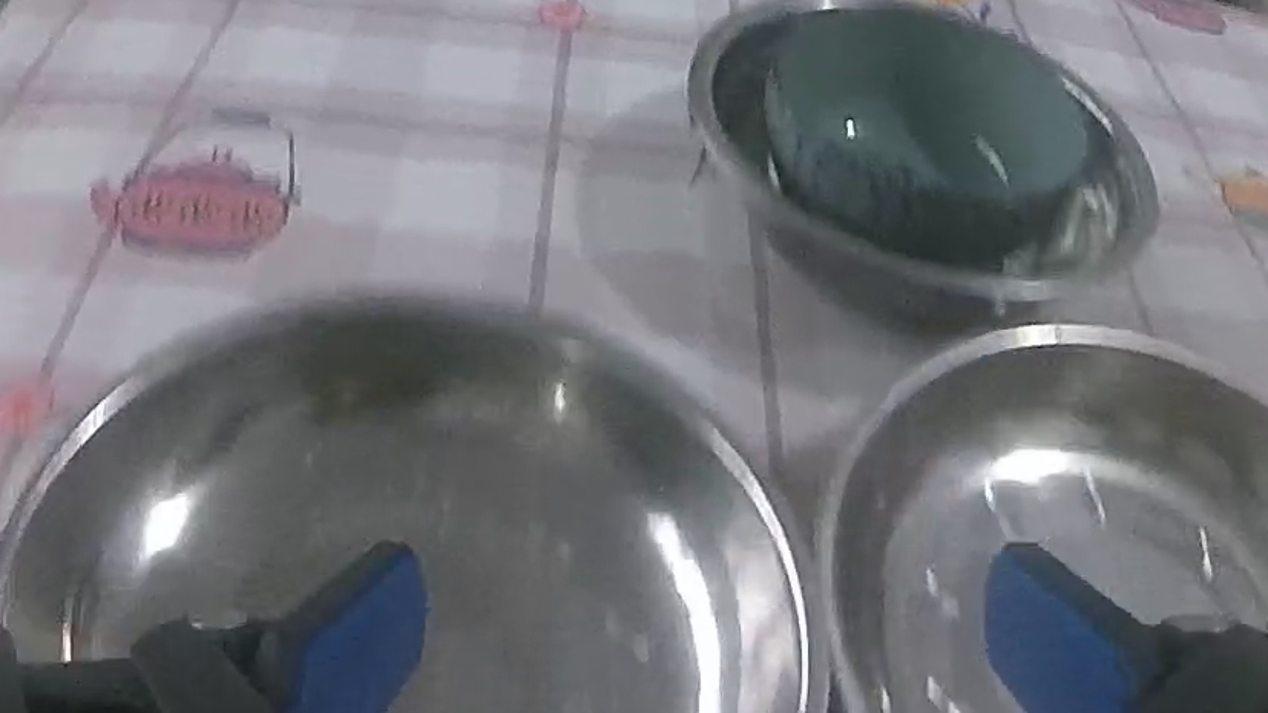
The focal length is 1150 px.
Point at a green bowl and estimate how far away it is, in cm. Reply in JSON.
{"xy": [903, 111], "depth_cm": 41.9}
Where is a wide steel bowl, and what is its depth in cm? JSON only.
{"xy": [1107, 215], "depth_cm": 37.6}
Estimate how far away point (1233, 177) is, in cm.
50.0
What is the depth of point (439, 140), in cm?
41.2
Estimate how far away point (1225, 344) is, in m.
0.412
